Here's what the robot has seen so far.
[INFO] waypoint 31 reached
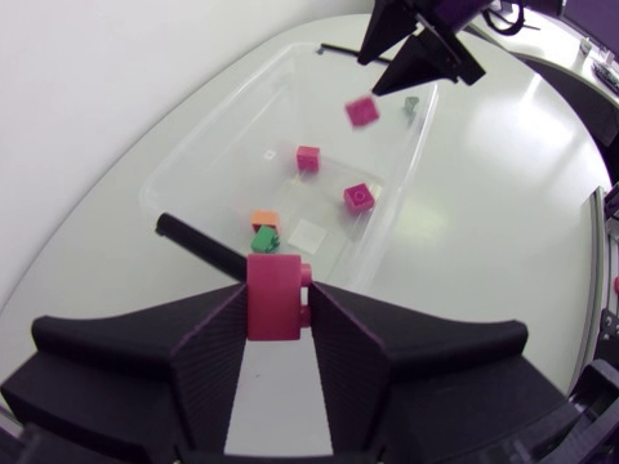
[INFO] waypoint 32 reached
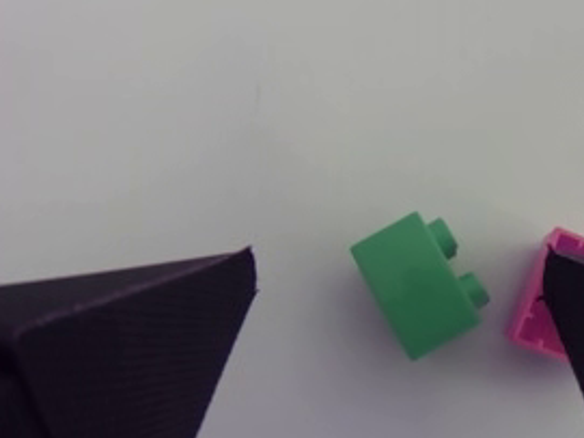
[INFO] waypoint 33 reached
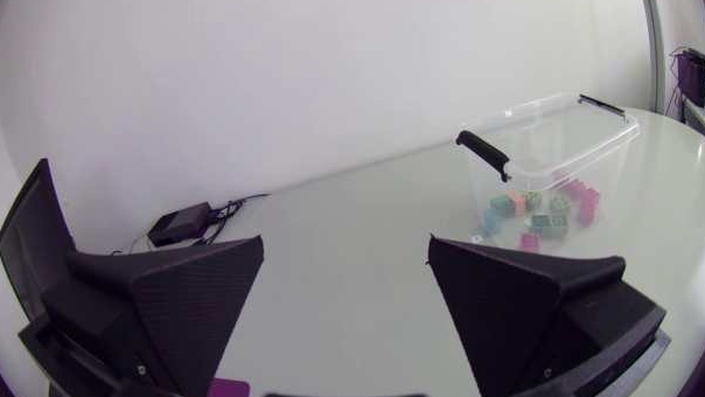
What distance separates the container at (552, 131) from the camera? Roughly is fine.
Maybe 15 in.
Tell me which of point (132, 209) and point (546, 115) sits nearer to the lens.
Going with point (546, 115).
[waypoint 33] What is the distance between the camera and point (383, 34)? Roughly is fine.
Roughly 22 in.
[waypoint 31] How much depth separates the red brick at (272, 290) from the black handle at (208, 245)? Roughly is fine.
Roughly 3 in farther from the camera.
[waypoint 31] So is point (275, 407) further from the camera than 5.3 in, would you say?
Yes.
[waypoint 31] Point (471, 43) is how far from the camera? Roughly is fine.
The camera is 27 in from point (471, 43).
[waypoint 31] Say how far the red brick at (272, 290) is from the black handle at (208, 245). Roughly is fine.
Estimated: 4 in.
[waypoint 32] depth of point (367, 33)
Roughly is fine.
About 6 in from the camera.
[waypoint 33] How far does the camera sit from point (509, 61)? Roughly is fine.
Maybe 23 in.
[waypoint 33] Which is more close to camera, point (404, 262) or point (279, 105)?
Point (404, 262) is in front.
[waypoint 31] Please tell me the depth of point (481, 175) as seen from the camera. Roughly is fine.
17 in, roughly.
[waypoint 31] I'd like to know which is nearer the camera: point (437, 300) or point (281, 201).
Looks like point (437, 300).
